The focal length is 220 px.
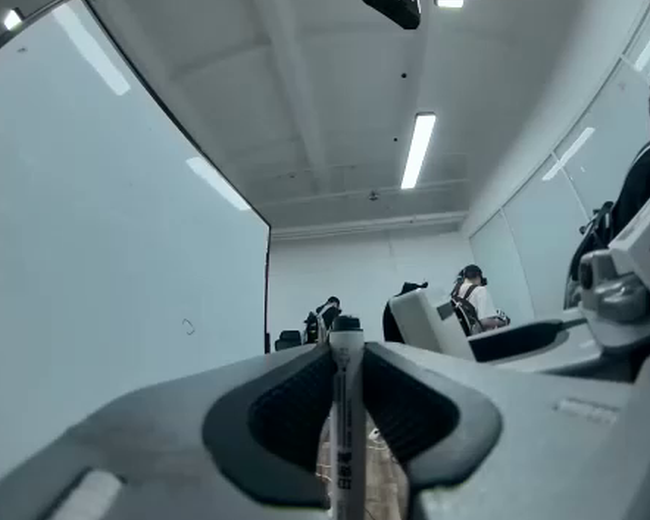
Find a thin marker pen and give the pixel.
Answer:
(344, 437)

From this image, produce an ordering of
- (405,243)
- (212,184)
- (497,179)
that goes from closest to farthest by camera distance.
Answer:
(212,184), (497,179), (405,243)

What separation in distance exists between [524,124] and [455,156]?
1192 mm

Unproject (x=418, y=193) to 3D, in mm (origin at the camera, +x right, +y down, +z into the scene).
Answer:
(1679, -1178, 3643)

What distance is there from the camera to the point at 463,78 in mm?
1785

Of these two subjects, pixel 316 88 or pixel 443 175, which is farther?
pixel 443 175

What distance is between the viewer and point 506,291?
302.9cm

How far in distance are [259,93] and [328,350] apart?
115.65 inches

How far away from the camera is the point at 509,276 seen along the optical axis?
116.05 inches

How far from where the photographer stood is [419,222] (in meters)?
4.04

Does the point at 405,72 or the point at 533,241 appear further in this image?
the point at 533,241

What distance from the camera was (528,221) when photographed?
7.978ft

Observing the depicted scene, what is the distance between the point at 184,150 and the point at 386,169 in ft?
10.34

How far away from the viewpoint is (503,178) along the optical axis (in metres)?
2.76

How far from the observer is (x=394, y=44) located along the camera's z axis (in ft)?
5.18

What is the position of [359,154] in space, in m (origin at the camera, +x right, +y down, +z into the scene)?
(0.504, -1.541, 2.988)

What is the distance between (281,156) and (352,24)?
1986 millimetres

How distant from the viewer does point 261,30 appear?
146.4 centimetres
